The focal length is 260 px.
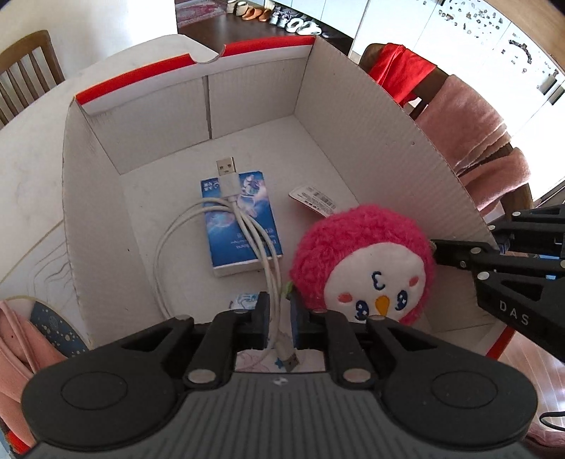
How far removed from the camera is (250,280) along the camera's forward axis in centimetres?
20.7

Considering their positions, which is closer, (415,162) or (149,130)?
(415,162)

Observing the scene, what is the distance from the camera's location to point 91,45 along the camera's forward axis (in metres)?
0.648

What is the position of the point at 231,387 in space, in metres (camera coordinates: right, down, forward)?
(-0.012, 0.037, 0.055)

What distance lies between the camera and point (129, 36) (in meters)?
0.746

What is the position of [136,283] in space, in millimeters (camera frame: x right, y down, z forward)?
(-101, 34, 163)

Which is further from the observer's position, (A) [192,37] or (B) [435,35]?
(A) [192,37]

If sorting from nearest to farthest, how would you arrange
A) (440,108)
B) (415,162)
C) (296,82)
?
1. (415,162)
2. (296,82)
3. (440,108)

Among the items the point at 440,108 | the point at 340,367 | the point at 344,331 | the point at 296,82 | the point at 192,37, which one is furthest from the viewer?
the point at 192,37

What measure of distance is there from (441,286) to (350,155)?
0.141 metres

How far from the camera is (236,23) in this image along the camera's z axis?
173.4cm

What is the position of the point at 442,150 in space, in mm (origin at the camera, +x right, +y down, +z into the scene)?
(310, -162, 426)

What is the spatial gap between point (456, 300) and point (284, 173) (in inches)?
7.49

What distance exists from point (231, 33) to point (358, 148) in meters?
2.141

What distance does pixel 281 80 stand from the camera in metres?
0.223

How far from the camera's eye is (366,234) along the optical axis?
0.152 metres

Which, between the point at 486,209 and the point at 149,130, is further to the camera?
the point at 486,209

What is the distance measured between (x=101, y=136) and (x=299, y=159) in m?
0.189

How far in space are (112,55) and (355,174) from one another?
17.50 inches

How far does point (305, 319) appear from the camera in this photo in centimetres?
10.2

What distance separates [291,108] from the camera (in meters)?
0.268

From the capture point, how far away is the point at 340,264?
15.2 cm

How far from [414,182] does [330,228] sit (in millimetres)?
76
